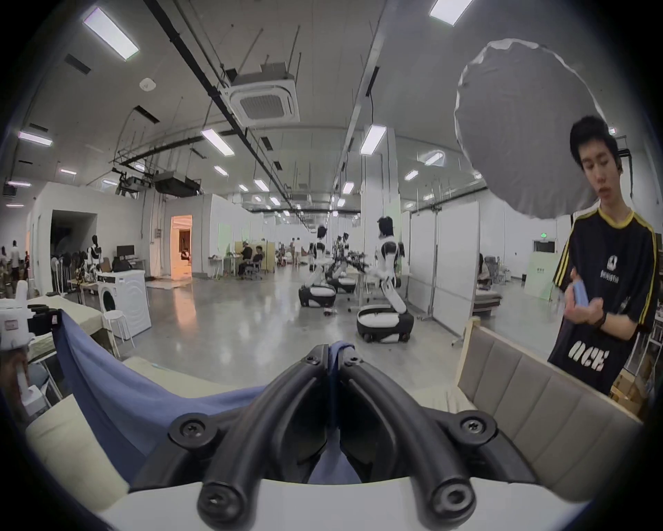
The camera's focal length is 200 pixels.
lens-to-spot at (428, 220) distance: 313cm
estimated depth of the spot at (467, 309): 207cm
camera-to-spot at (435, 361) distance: 175cm
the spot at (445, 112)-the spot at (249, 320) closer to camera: The spot at (249, 320)
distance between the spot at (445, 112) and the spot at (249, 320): 690cm
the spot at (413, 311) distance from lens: 334cm
